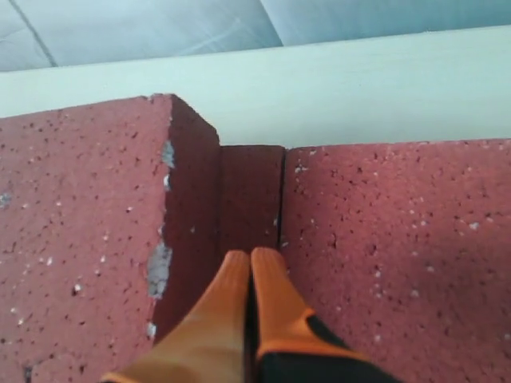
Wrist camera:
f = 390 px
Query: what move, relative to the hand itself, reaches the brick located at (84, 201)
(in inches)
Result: 2.6 inches left, 0.3 inches up and 1.6 inches forward.
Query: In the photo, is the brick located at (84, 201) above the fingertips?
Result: Yes.
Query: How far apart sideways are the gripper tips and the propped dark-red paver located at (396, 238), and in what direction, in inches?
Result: 2.3 inches right.
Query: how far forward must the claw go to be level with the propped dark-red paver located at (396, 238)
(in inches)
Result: 1.5 inches.
